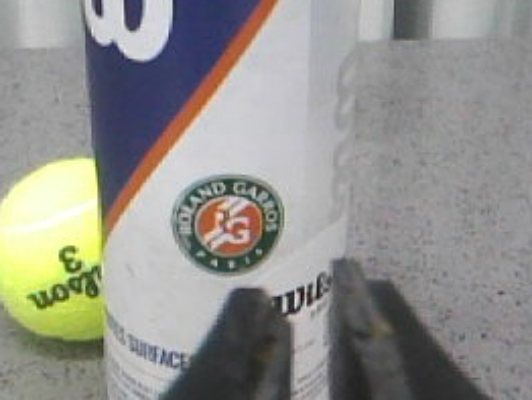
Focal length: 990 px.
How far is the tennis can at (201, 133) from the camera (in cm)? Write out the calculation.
Real span ≈ 6.6 cm
Opposite edges: (92, 126), (348, 143)
Span in pixels = √((348 − 92)² + (143 − 126)²) = 257 px
Depth = focal length × real span / span in pixels = 990 × 6.6 / 257 = 25.4 cm
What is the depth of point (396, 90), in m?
0.597
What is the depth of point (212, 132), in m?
0.240
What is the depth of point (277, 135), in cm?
24.4
